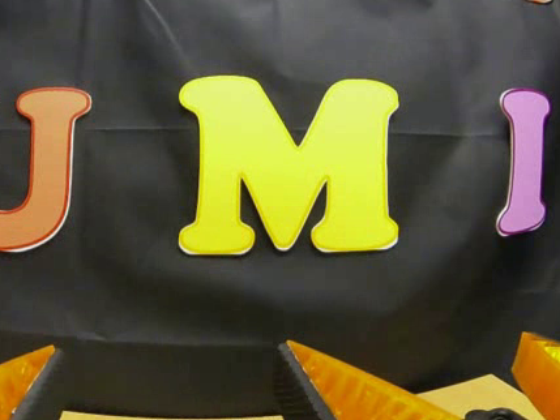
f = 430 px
what depth is the surface at x=435, y=230 at
A: 113.9 cm
B: 37.1 cm
C: 65.0 cm
Answer: C: 65.0 cm
Range to the surface at x=380, y=154?
A: 38.5 cm
B: 62.0 cm
Answer: B: 62.0 cm
What's the camera's distance to the surface at x=127, y=391?
A: 112.9 cm
B: 57.0 cm
Answer: B: 57.0 cm
